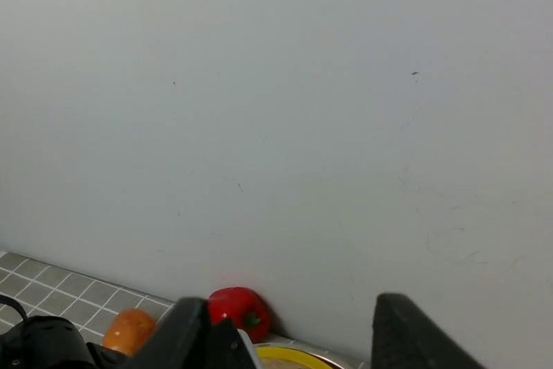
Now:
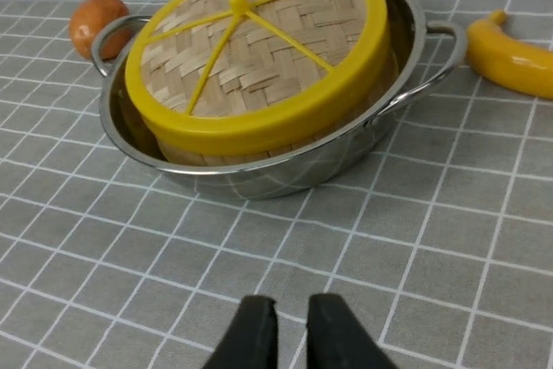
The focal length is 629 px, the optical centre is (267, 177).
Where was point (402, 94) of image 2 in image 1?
out of view
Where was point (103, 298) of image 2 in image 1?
out of view
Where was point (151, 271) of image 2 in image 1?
out of view
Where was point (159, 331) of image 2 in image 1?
out of view
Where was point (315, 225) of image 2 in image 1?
out of view
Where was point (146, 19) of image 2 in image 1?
hidden
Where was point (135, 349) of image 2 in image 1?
out of view
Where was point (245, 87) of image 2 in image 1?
out of view
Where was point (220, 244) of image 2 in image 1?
out of view
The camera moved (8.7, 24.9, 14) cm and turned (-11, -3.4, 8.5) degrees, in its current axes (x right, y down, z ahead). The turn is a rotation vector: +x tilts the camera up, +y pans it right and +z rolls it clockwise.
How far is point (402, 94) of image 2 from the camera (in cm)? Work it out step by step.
Same point in image 1: out of view, so can't triangulate
Depth by eye ≈ 43.3 cm
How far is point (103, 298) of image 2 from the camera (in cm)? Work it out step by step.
Same point in image 1: out of view, so can't triangulate
Depth by eye ≈ 49.3 cm
